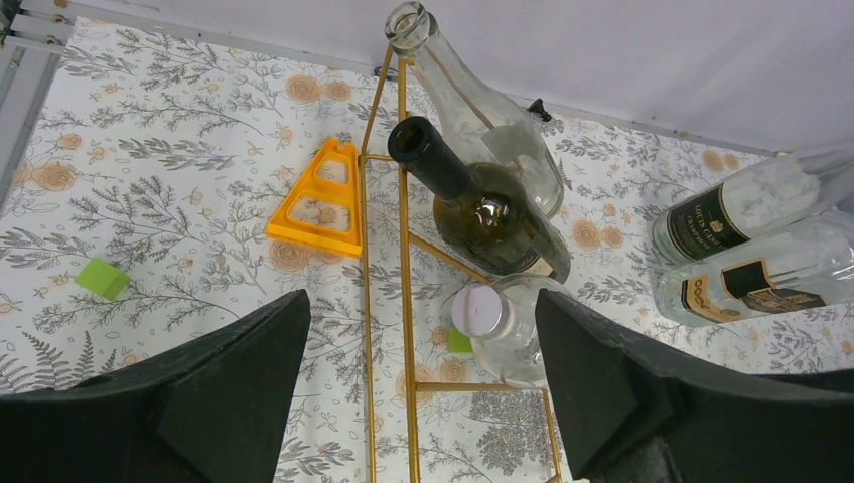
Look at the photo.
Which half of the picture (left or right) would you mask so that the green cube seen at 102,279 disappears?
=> left
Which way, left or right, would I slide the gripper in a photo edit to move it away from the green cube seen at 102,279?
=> right
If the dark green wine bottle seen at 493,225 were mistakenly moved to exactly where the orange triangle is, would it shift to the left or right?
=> left
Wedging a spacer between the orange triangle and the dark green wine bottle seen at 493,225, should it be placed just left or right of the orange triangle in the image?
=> right
